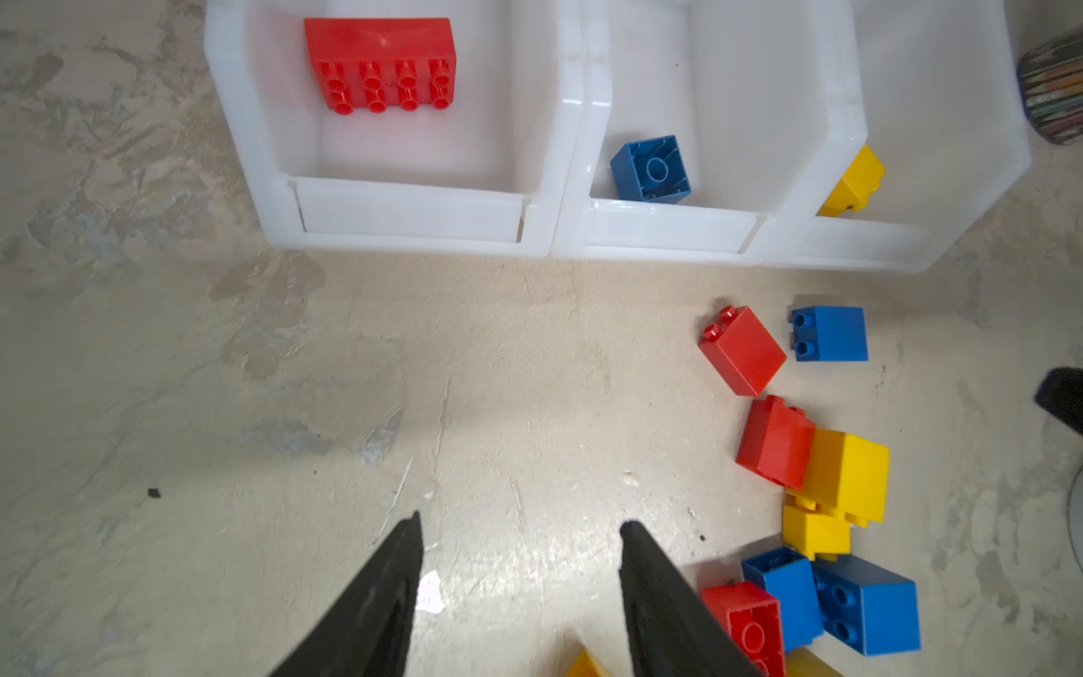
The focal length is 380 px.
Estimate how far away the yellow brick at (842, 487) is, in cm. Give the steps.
Actual span: about 4.3 cm
Edge pixels: (833, 516), (859, 437)
Span in the image = sqrt((859 - 833)^2 + (516 - 437)^2) = 83 px
Distance = focal length * actual span / span in the image = 380 * 4.3 / 83 = 19.7 cm
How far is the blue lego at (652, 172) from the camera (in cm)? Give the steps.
Actual span: about 3.8 cm
Edge pixels: (615, 183), (682, 164)
Span in the image = sqrt((682 - 615)^2 + (183 - 164)^2) = 70 px
Distance = focal length * actual span / span in the image = 380 * 3.8 / 70 = 20.6 cm
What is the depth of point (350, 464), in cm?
18.0
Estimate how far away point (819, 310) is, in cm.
23.3
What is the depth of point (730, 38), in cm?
21.5
